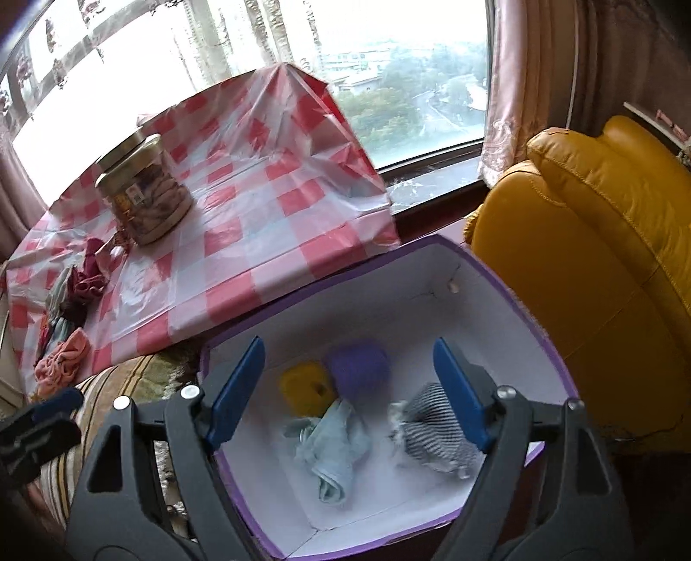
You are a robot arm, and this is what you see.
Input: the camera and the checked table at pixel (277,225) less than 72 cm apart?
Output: yep
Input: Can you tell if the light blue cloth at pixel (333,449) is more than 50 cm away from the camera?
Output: nope
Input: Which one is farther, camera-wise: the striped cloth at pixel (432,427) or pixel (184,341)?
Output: pixel (184,341)
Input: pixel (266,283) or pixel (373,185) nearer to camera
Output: pixel (266,283)
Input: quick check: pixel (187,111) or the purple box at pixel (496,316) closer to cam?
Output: the purple box at pixel (496,316)
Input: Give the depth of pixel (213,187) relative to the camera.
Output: about 41.2 cm
